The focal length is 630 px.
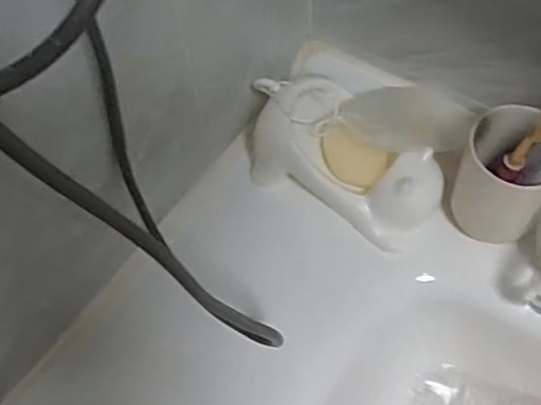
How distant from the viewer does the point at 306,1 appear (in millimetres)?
541

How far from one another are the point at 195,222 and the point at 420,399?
0.26 metres

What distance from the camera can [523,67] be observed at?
1.539ft

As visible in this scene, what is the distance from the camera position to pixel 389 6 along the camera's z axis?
52.1 centimetres

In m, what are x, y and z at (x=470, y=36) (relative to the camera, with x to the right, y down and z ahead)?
(0.158, -0.131, 0.489)

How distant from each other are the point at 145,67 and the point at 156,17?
0.03m

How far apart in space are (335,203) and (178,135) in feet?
0.44

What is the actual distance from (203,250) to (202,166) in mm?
71

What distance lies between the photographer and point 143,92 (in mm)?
411

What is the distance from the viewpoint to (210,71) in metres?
0.47

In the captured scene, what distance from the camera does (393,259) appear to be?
49.5cm

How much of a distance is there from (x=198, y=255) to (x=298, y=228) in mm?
83

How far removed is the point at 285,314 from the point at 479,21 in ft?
0.90

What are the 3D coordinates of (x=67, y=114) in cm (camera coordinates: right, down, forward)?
(-11.8, -5.1, 38.0)

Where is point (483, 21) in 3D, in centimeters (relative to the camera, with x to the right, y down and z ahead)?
(16.5, -14.0, 48.0)

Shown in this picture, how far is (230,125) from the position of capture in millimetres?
537

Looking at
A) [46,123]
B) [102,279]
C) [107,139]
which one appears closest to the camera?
[46,123]

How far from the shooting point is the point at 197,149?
20.12 inches

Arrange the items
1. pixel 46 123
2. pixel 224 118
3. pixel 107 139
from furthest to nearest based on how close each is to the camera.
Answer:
1. pixel 224 118
2. pixel 107 139
3. pixel 46 123

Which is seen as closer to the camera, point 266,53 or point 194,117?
point 194,117

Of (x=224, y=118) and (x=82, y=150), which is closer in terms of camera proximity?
(x=82, y=150)

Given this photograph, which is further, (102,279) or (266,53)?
(266,53)

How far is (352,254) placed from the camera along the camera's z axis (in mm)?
503
